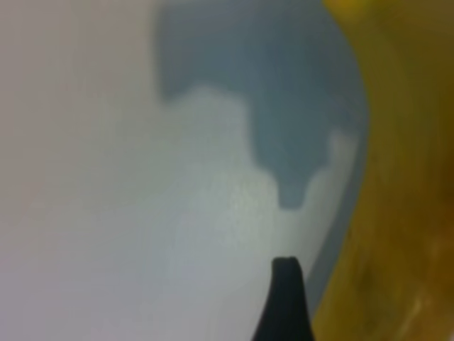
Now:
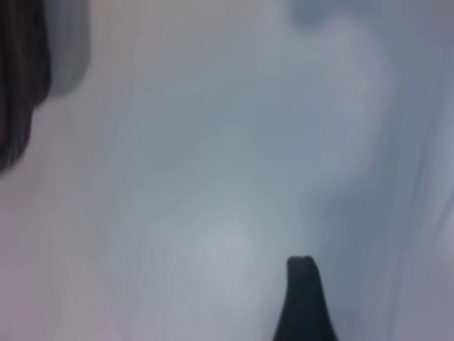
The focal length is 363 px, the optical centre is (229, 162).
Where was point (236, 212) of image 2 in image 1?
out of view
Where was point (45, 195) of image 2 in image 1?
out of view
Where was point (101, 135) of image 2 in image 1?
out of view
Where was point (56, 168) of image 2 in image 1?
out of view
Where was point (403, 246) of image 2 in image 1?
out of view
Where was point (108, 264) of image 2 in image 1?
out of view
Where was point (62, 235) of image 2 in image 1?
out of view
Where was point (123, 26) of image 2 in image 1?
out of view
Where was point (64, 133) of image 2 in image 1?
out of view
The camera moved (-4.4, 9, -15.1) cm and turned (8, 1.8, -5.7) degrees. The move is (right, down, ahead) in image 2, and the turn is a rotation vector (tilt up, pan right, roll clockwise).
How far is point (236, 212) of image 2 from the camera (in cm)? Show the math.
Match in image 1: out of view, so can't triangulate
Depth ≈ 32.7 cm
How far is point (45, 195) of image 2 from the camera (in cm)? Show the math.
Match in image 1: out of view, so can't triangulate
Depth ≈ 34.1 cm
